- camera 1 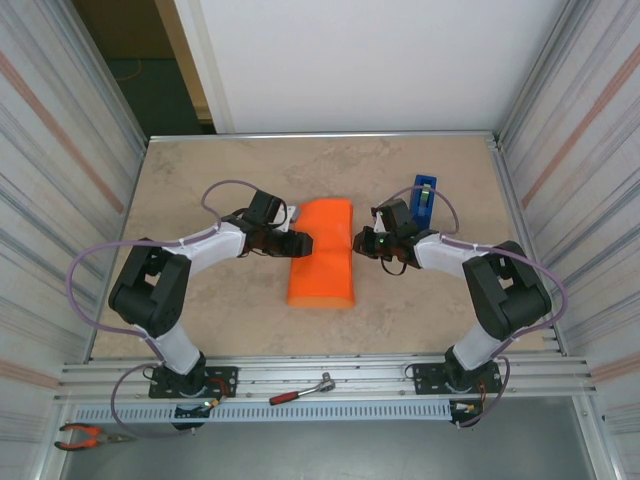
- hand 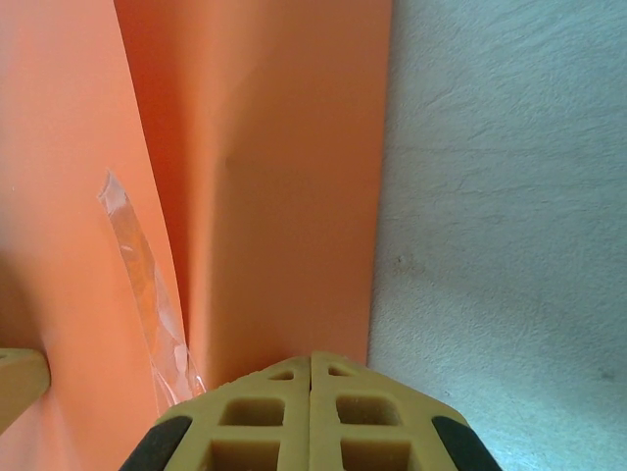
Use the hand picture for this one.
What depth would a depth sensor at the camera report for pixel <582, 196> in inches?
about 3.8 inches
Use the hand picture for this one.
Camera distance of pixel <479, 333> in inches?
about 4.4 inches
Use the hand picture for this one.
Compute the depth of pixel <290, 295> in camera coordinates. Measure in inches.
about 3.8 inches
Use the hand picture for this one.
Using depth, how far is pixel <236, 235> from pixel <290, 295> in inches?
about 0.9 inches
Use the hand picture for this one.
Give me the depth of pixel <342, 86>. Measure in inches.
about 4.2 inches
